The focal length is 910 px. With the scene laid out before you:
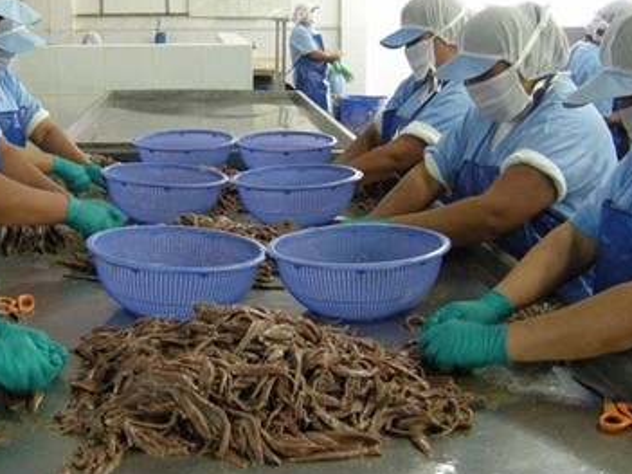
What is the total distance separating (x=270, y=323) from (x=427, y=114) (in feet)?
6.81

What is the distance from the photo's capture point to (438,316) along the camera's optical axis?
82.2 inches

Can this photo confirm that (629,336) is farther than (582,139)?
No

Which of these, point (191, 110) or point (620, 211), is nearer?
point (620, 211)

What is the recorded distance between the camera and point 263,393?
1677mm

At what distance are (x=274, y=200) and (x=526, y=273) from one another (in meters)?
0.93

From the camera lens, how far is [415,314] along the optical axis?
2.34 m

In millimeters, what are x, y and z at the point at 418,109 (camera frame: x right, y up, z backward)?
(443, 556, -4003)

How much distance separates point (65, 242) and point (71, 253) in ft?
0.39

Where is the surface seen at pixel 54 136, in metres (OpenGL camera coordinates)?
(-1.24, 0.48, -4.25)

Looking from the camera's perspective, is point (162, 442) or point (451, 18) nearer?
point (162, 442)

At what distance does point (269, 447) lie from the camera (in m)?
1.60

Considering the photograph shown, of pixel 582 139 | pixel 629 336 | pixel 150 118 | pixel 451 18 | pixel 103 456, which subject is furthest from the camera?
pixel 150 118

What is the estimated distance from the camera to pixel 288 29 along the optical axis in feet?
36.0

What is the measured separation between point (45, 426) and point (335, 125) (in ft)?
12.5

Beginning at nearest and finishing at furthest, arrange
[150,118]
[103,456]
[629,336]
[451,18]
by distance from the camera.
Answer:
[103,456], [629,336], [451,18], [150,118]

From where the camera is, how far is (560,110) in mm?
2849

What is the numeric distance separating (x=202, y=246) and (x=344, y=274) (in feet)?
1.61

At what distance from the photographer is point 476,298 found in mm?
2517

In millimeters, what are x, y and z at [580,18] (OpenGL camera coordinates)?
(3520, 2915, -12470)

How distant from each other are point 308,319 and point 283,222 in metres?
0.93

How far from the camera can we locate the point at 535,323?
1974 millimetres

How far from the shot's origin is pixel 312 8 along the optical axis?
11.1 m
